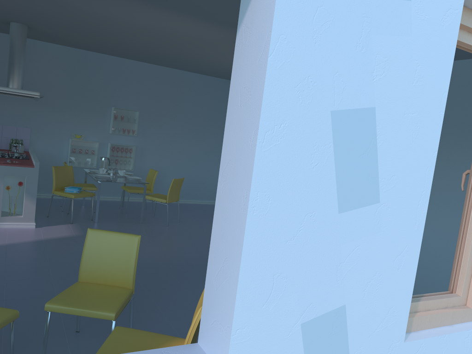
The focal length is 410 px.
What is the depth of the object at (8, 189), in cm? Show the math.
Edge pixels: (9, 185), (9, 215)
Physical span ≈ 34.8 cm
Span in pixels = 215 − 185 = 30 px
Distance = focal length × physical span / span in pixels = 410 × 34.8 / 30 = 475.6 cm
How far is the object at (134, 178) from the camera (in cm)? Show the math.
Edge pixels: (126, 177), (141, 178)
Physical span ≈ 22.8 cm
Span in pixels = √((141 − 126)² + (178 − 177)²) = 15 px
Distance = focal length × physical span / span in pixels = 410 × 22.8 / 15 = 623.2 cm
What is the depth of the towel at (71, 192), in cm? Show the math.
Edge pixels: (64, 191), (80, 192)
Physical span ≈ 21.2 cm
Span in pixels = √((80 − 64)² + (192 − 191)²) = 16 px
Distance = focal length × physical span / span in pixels = 410 × 21.2 / 16 = 543.2 cm
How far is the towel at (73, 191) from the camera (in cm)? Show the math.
Edge pixels: (64, 191), (80, 192)
Physical span ≈ 21.3 cm
Span in pixels = √((80 − 64)² + (192 − 191)²) = 16 px
Distance = focal length × physical span / span in pixels = 410 × 21.3 / 16 = 545.8 cm
